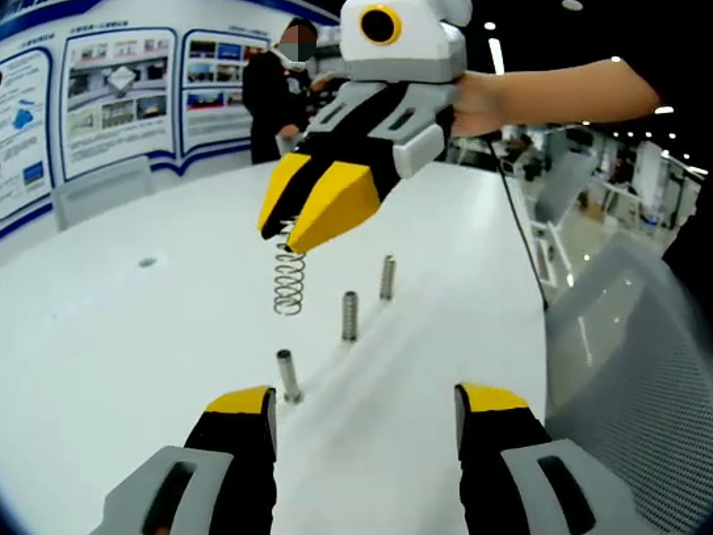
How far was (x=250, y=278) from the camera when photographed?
14.96 inches

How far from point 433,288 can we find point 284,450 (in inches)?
11.20

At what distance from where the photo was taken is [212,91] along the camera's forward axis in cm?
175.9

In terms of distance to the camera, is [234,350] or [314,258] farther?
[314,258]

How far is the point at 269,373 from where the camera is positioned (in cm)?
24.0

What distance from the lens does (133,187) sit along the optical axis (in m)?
0.74

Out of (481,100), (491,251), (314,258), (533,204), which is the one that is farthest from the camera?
(533,204)

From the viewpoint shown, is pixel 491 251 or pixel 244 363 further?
pixel 491 251

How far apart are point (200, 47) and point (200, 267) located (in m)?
2.29

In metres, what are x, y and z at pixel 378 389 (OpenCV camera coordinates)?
(0.020, 0.110, 0.234)

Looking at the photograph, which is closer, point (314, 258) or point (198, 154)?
point (314, 258)

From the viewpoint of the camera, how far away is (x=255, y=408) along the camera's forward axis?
86mm

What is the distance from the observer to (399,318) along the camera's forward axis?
322mm

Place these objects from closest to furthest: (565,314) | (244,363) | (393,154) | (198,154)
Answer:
(393,154)
(244,363)
(565,314)
(198,154)

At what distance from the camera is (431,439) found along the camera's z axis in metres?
0.19

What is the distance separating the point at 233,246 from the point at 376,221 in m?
0.30

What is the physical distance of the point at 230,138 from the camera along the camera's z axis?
83.88 inches

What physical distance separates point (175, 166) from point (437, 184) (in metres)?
2.00

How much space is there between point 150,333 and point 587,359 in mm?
515

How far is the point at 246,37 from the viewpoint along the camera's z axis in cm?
173.9

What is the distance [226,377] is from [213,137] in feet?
7.90

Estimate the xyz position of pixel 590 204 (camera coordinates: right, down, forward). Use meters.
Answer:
(3.758, -0.975, 3.221)

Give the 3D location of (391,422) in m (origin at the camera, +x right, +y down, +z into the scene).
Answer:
(0.029, 0.128, 0.204)
